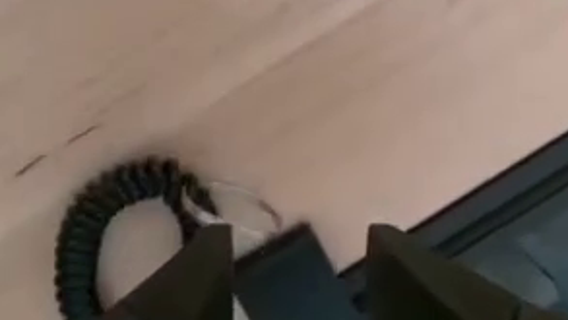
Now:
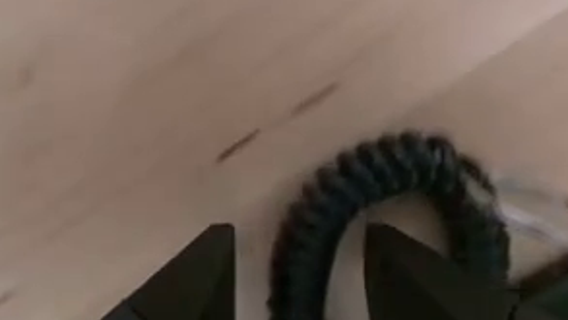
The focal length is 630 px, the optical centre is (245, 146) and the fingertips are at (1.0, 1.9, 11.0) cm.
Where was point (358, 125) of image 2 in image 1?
[114, 151]
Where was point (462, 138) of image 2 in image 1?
[185, 161]
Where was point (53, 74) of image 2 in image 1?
out of view
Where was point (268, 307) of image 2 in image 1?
[55, 281]
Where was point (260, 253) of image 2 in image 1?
[47, 243]
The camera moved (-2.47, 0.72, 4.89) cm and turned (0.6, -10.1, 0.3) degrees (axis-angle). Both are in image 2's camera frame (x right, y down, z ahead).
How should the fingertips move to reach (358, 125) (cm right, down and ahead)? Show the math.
Same point in image 1: (114, 151)
Lens distortion: small
Corrected for the turn = (114, 151) rotated by (-0.6, 10.1, -0.3) degrees = (227, 158)
Disparity in x = 227 - 358 = -131 px
Pixels from centre = 227 - 245 = -18 px
Depth = (focal length × move right - pixels from centre × move ahead) / disparity = (630 × (-2.47) - (-18) × 4.89) / (-131) = (-1556.1 - (-88.02)) / (-131) = -1468.08 / (-131) = 11.2 cm
Right of the camera = (x - centre x) × depth / focal length = (358 - 245) × 11.2 / 630 = 2.0 cm
Down from the camera = (y - centre y) × depth / focal length = (125 - 146) × 11.2 / 630 = -0.4 cm
Offset = (right, down, depth) - fingertips = (2.0, -0.4, 11.2) - (1.0, 1.9, 11.0) = (1.0, -2.3, 0.2) cm
Between the fingers? no
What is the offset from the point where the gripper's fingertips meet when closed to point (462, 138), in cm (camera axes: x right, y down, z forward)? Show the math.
Same point in image 1: (185, 161)
Lens distortion: small
Corrected for the turn = (185, 161) rotated by (-0.6, 10.1, -0.3) degrees = (296, 168)
Disparity in x = 296 - 462 = -166 px
Pixels from centre = 296 - 245 = 51 px
Depth = (focal length × move right - pixels from centre × move ahead) / disparity = (630 × (-2.47) - 51 × 4.89) / (-166) = (-1556.1 - 249.39) / (-166) = -1805.49 / (-166) = 10.9 cm
Right of the camera = (x - centre x) × depth / focal length = (462 - 245) × 10.9 / 630 = 3.8 cm
Down from the camera = (y - centre y) × depth / focal length = (138 - 146) × 10.9 / 630 = -0.1 cm
Offset = (right, down, depth) - fingertips = (3.8, -0.1, 10.9) - (1.0, 1.9, 11.0) = (2.8, -2.0, -0.1) cm
Between the fingers? no
